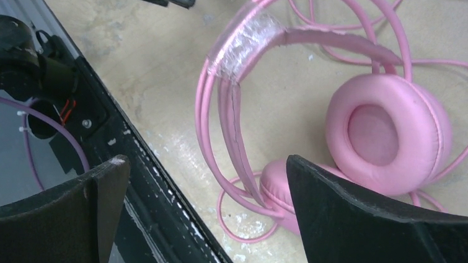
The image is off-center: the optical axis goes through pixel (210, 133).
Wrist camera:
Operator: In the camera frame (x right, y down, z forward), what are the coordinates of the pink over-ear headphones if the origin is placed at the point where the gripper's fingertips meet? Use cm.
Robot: (13.4, -3.3, 5.4)
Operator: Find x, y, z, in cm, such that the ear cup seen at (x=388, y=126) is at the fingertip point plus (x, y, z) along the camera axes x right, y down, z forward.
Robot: (13.9, -2.0, 5.6)
